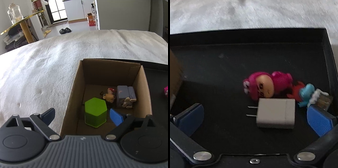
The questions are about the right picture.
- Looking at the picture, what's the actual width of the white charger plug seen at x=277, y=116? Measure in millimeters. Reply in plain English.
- My estimate is 44mm.
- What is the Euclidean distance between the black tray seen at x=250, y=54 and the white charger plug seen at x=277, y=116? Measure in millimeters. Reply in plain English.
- Roughly 137mm in a straight line.
